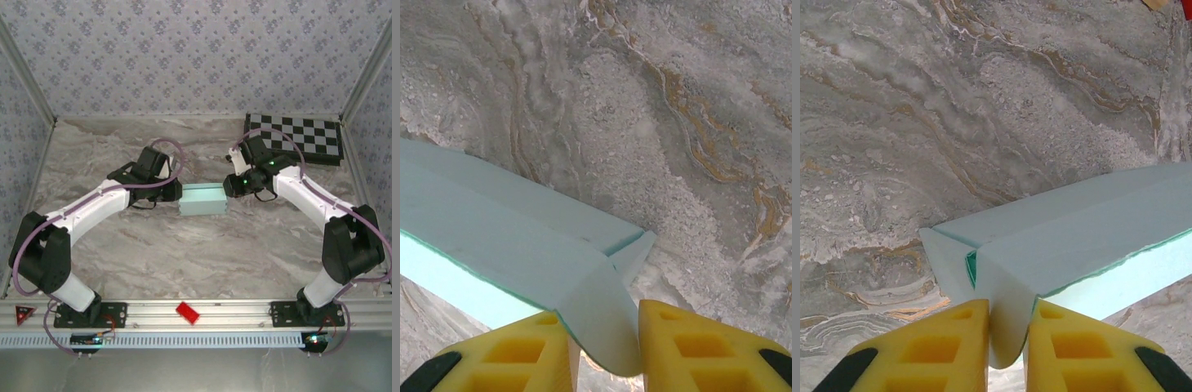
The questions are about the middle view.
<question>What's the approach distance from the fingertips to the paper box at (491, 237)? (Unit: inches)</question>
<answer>0.8 in</answer>
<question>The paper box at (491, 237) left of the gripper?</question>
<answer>yes</answer>
